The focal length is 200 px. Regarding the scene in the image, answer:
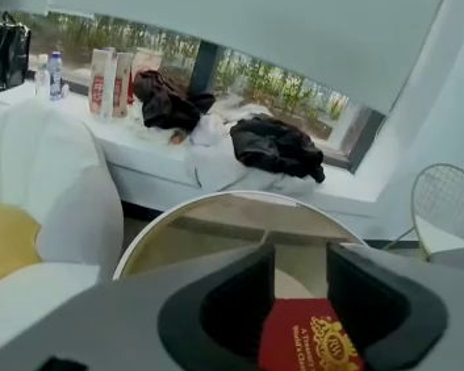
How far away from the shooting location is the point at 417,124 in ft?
1.88

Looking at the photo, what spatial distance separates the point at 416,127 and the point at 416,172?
234mm

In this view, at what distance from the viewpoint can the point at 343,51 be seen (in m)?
0.59

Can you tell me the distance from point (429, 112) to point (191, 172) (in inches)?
38.88

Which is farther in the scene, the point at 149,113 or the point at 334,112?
the point at 334,112

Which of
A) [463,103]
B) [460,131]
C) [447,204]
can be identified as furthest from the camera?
[447,204]

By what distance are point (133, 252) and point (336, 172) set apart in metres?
0.98

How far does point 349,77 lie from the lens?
2.127ft

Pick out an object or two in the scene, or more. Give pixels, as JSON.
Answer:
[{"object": "book", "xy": [312, 359]}]

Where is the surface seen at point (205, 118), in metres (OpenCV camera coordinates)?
(-0.123, -0.286, 0.855)

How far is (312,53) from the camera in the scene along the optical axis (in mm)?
619

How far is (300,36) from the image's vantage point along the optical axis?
0.59m

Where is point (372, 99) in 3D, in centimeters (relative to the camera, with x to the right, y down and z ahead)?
(62.5, -39.0, 68.9)

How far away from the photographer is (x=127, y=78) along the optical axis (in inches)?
30.51

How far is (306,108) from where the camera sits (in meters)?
1.13

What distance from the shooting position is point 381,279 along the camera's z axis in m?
0.06

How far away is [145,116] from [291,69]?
572 millimetres

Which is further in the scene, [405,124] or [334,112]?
[334,112]
